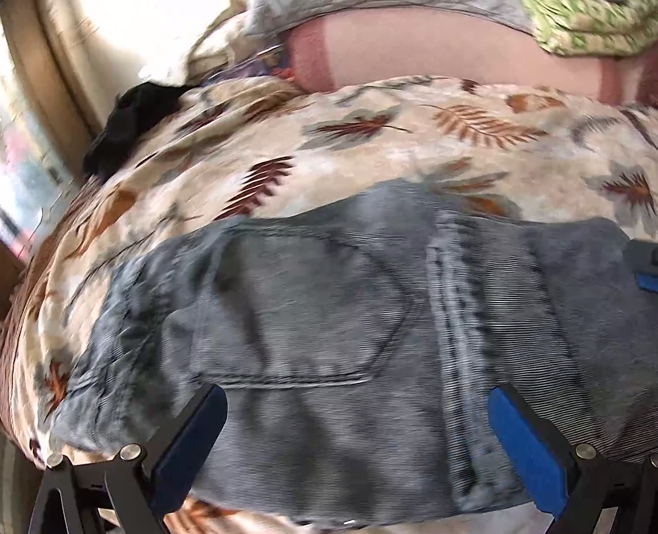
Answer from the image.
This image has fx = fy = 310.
Next: the point at (x=309, y=403) or the point at (x=396, y=161), which is closer to the camera? point at (x=309, y=403)
Of the point at (x=268, y=340) and the point at (x=175, y=486), which one is farther from the camera? point at (x=268, y=340)
Estimate, in the real 3D scene, the distance from the point at (x=396, y=161) to the point at (x=268, y=340). Measure in cm. Digits only. 25.2
How far away does the point at (x=503, y=321) sit from the point where this was shot? Measure in cm. Digits only. 15.8
